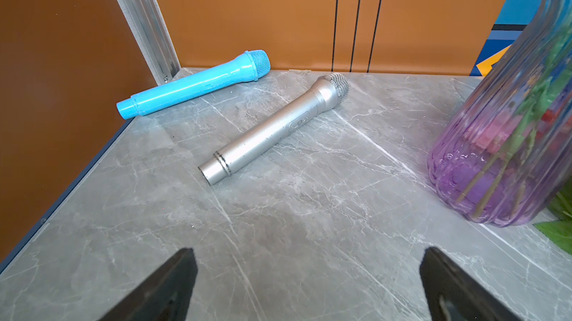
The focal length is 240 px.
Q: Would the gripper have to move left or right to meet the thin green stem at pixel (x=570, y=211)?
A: right
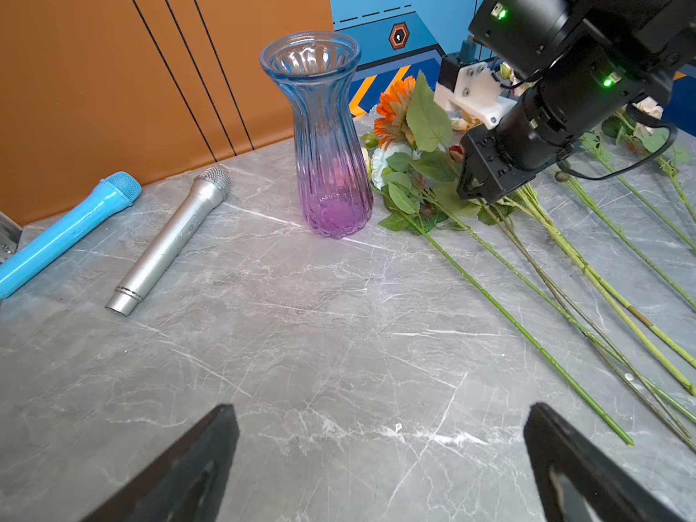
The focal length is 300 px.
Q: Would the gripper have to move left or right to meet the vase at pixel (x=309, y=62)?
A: left
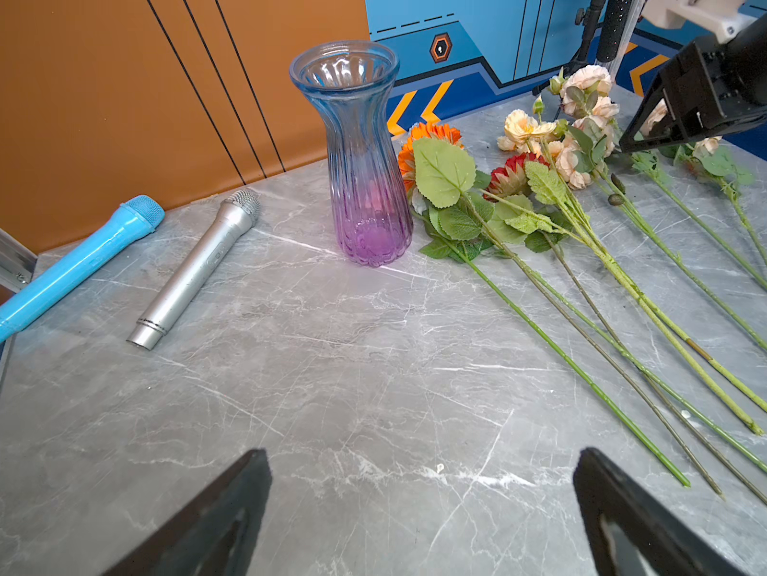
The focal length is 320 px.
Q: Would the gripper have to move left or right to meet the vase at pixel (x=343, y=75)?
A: left
